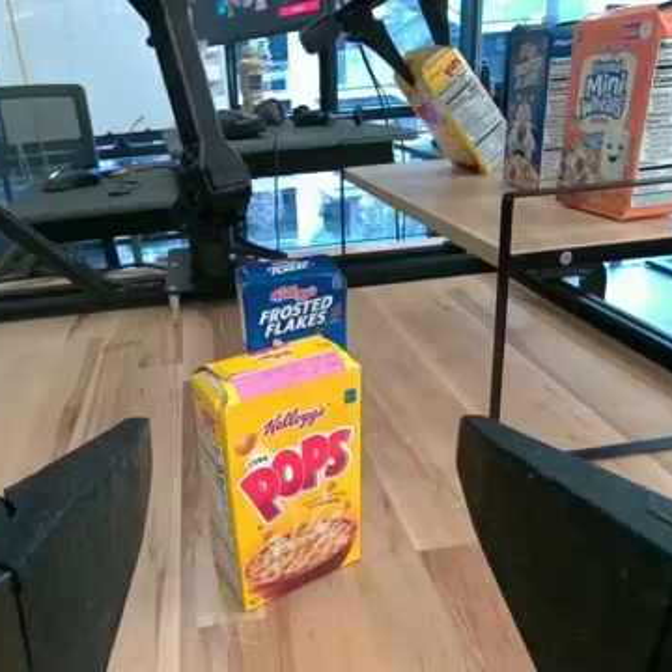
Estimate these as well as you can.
How about the yellow cereal box at pixel (277,394), does it exceed 10 centimeters across?
A: No B: Yes
A
Depth-wise, the blue cereal box at pixel (290,290) or the yellow cereal box at pixel (277,394): which comes first?
A: the blue cereal box B: the yellow cereal box
B
